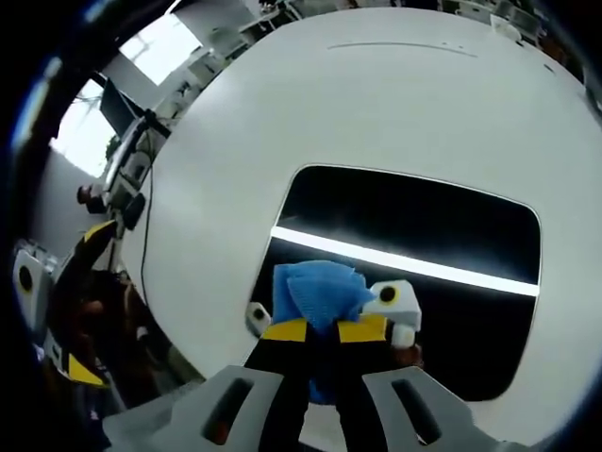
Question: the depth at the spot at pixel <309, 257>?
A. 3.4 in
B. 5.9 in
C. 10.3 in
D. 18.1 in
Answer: B.

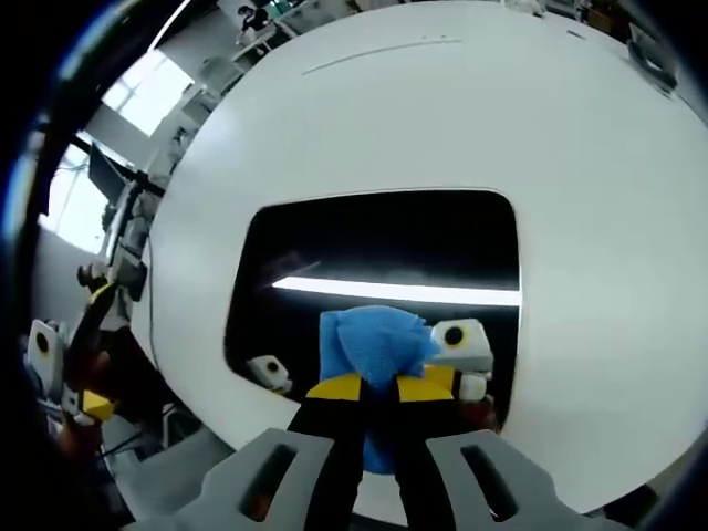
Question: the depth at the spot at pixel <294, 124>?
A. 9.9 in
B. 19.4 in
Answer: A.

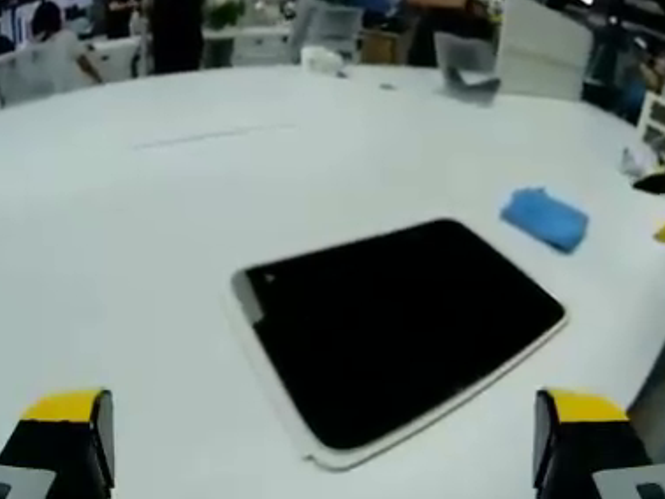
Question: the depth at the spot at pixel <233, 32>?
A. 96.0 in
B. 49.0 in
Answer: A.

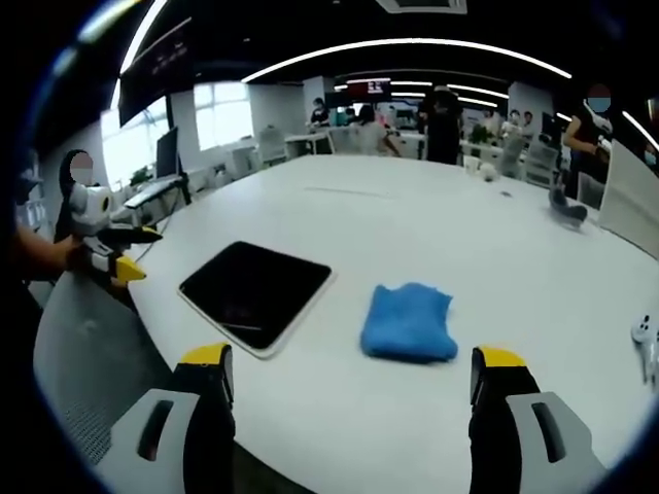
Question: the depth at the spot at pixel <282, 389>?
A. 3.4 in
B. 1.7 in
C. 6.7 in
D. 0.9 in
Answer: C.

